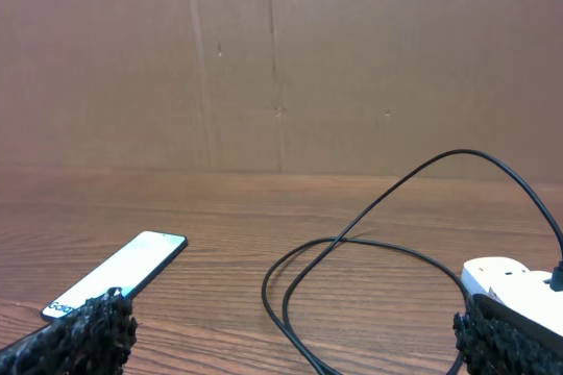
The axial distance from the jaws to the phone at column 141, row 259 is 26.5 cm.
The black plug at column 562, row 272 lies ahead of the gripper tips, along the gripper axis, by 13.9 cm.
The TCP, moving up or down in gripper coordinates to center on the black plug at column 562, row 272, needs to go 9.8 cm down.
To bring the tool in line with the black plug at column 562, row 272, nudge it right.
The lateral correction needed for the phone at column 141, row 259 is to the left.
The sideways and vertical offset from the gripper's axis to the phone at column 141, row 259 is 19.8 cm left and 18.3 cm down.
